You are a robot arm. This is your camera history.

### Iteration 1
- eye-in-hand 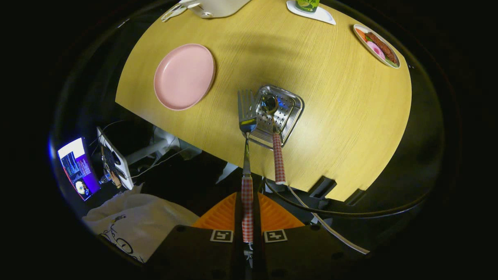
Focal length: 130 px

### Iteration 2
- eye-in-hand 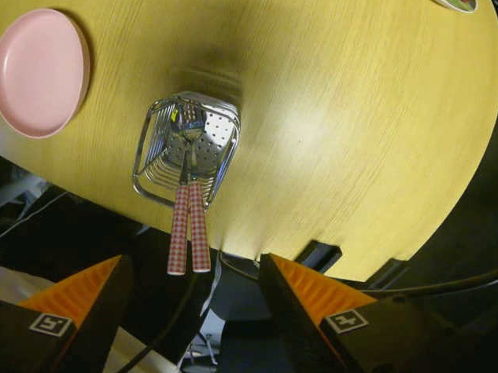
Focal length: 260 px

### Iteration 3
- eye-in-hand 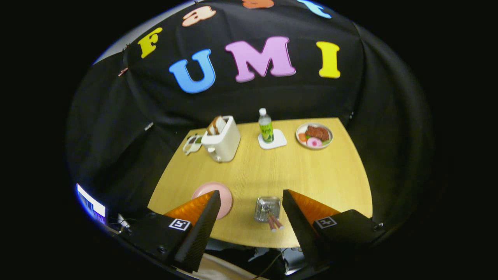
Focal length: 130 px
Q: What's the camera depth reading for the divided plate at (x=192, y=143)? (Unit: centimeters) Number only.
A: 83.9
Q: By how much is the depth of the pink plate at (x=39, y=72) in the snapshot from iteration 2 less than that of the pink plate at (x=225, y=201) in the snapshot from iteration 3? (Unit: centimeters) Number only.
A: 23.5
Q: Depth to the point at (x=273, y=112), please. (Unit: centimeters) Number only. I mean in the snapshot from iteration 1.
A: 28.0
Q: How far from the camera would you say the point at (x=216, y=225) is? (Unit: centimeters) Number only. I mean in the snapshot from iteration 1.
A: 7.8
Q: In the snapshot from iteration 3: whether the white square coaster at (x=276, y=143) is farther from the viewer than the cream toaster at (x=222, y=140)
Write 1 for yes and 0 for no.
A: 1
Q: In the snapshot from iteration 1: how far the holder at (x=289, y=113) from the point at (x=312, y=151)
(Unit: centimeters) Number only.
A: 12.0
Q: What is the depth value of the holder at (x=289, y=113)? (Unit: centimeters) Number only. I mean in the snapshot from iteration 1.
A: 27.6
